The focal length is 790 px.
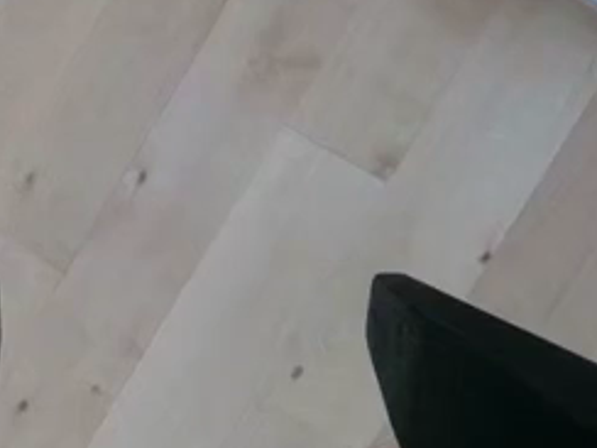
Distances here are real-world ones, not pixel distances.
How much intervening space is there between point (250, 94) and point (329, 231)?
65mm

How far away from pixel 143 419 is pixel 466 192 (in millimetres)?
158

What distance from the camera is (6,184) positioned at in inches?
13.14

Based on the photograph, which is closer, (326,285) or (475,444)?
(475,444)

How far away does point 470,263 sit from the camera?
0.327 m

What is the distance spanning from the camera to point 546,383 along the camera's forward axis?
0.080 metres

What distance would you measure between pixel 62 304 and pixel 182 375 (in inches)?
2.34

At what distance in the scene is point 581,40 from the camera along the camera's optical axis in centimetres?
32.8

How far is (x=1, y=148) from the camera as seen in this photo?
13.17 inches

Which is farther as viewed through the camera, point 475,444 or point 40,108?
point 40,108

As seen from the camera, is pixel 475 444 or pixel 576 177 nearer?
pixel 475 444

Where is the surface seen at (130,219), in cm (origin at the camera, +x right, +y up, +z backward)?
(-7.1, 0.2, -33.2)

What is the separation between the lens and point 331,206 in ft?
1.080

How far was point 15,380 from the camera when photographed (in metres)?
0.331

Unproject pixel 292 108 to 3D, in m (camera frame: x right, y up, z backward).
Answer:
(-0.004, 0.047, -0.331)

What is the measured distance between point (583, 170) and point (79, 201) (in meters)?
0.198

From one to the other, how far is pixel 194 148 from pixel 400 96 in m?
0.085

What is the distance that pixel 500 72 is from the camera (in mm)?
329

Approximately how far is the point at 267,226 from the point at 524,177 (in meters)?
0.099

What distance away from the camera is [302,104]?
33.1 cm

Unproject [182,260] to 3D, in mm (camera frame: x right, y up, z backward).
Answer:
(-49, -15, -330)
